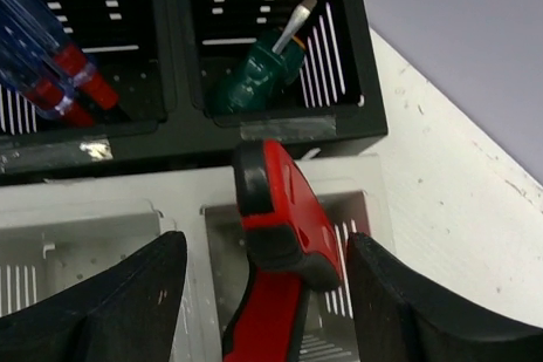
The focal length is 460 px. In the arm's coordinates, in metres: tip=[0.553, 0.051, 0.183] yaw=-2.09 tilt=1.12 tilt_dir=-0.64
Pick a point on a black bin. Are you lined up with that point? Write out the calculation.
Black bin: pixel (169, 149)
Spot straight below the gripper: (243, 254)
Gap right in the picture ≈ -0.033 m
Gap up in the picture ≈ 0.043 m
Picture right, in the arm's axes = (cos(yaw), sin(yaw)) = (cos(-2.09), sin(-2.09)) = (-0.496, -0.868)
Picture up, in the arm's axes = (-sin(yaw), cos(yaw)) = (0.868, -0.496)
Move = gap right · picture right + gap up · picture up = -0.033 · (-0.496, -0.868) + 0.043 · (0.868, -0.496) = (0.054, 0.007) m
New position = tip + move = (0.553, 0.051) + (0.054, 0.007) = (0.607, 0.058) m
Distance to move = √(0.054² + 0.007²) = 0.054 m
Lined up (within 0.02 m)? 0.054 ≥ 0.02, so no
